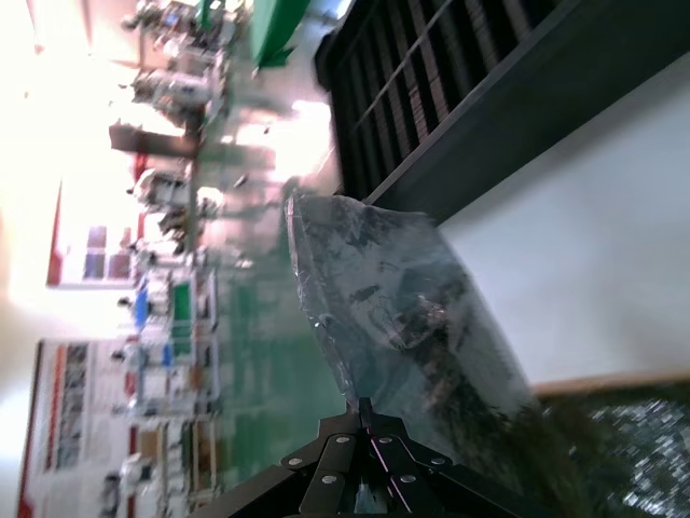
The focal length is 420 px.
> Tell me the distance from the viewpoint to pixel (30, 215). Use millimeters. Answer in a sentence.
The z-distance from the camera to pixel (30, 215) is 6182 millimetres.
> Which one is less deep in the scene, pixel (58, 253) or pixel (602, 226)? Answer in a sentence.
Pixel (58, 253) and pixel (602, 226) differ in depth, and the closer of them is pixel (602, 226).
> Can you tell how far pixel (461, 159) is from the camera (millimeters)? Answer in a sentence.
The z-distance from the camera to pixel (461, 159) is 488 millimetres.
